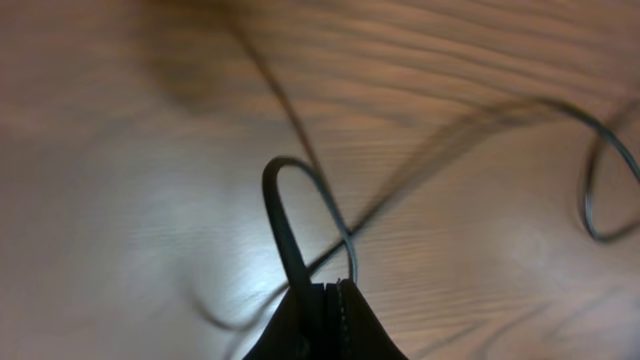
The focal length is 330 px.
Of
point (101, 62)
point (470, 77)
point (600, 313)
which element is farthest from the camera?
point (600, 313)

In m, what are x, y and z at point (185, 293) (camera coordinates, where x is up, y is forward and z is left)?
(-0.069, 0.197, 0.084)

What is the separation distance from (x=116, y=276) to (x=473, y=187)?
0.796 feet

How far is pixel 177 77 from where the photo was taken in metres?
0.160

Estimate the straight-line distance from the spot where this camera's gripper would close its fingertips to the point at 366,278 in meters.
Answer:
0.151

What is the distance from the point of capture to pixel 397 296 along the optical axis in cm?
25.4

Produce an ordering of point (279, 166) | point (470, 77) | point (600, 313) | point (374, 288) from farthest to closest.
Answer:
point (600, 313)
point (374, 288)
point (470, 77)
point (279, 166)

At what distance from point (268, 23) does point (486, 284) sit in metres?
0.270

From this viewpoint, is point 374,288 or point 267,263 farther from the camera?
point 374,288

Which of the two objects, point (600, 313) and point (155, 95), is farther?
point (600, 313)

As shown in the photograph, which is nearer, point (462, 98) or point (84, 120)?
point (84, 120)

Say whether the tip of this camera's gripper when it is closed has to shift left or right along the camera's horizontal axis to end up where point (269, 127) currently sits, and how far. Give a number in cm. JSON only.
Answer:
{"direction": "left", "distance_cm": 2.9}

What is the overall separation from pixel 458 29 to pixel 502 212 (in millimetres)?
148

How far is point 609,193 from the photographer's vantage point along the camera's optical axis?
0.981 feet

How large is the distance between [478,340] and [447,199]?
16.3 cm

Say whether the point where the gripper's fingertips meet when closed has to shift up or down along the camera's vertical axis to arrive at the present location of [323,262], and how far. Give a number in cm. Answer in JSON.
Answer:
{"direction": "down", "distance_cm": 2.2}

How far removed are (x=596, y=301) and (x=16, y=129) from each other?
0.507m

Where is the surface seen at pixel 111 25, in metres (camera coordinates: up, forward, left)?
(0.070, 0.145, 0.096)

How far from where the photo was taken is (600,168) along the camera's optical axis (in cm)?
28.4

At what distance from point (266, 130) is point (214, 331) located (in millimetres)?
136

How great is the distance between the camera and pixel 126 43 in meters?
0.149

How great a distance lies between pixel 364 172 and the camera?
0.210 m

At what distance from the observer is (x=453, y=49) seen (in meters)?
0.203

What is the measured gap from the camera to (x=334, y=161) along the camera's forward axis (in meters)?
0.201

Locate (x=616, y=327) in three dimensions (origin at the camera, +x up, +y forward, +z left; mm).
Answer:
(-174, 381, -347)

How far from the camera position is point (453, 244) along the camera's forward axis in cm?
25.5

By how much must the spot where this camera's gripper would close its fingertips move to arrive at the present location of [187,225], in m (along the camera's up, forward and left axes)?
(0.008, 0.089, 0.076)
